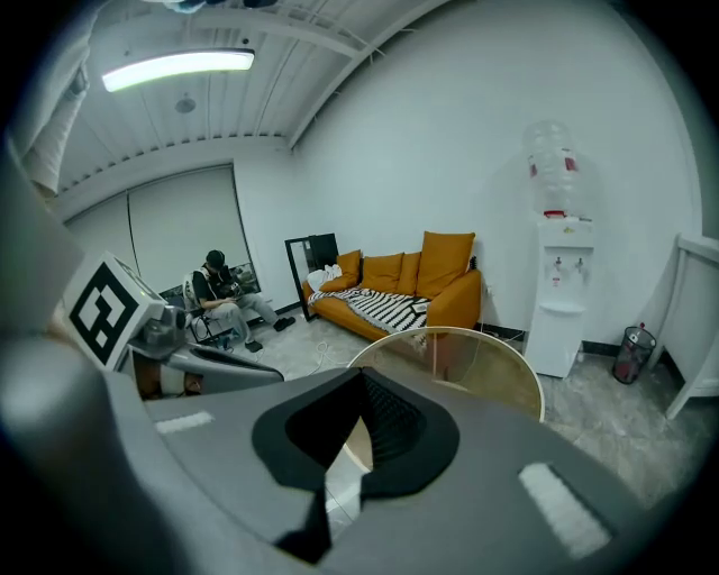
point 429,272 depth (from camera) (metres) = 1.12
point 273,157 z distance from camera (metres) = 2.14
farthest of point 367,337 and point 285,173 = point 285,173
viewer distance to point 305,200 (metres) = 2.52
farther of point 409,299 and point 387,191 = point 387,191
